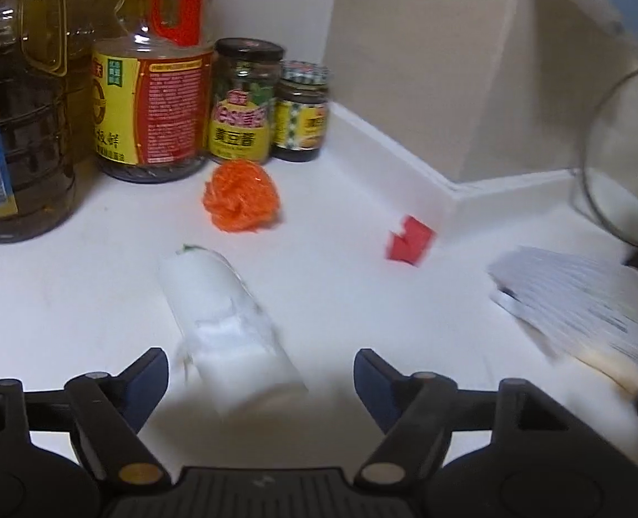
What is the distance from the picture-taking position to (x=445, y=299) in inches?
12.60

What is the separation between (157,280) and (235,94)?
19.2 cm

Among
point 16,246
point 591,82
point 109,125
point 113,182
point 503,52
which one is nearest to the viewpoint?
point 16,246

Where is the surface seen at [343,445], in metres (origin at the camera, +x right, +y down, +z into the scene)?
(0.015, 0.099, 0.207)

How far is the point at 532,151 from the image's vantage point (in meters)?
0.407

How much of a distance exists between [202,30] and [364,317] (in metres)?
0.260

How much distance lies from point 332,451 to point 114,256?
0.657 feet

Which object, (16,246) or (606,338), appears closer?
(16,246)

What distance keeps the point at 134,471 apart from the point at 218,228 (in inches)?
10.84

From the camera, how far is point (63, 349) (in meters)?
0.204

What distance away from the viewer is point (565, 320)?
1.009 ft

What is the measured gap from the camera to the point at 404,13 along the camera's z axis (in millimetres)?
340

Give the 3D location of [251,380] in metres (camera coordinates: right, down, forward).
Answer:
(-0.032, 0.060, 0.194)

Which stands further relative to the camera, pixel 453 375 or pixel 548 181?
pixel 548 181

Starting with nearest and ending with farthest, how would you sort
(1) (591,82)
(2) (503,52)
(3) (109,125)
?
(2) (503,52) < (3) (109,125) < (1) (591,82)

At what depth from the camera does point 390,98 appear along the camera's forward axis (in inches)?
15.25

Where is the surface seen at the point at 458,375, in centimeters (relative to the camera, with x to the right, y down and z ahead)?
(9.6, 7.7, 26.2)

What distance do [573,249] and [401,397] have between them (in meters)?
0.466

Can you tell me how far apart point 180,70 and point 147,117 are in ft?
0.158

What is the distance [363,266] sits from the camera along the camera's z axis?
0.328m

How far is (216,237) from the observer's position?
1.037 ft

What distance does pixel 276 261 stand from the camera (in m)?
0.310

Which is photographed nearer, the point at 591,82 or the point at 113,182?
the point at 113,182
